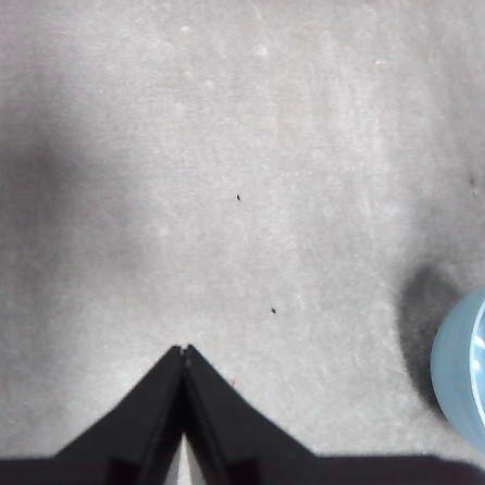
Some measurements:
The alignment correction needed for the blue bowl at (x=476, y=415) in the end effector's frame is 15 centimeters right and 10 centimeters down.
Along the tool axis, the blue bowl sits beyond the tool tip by 11 centimeters.
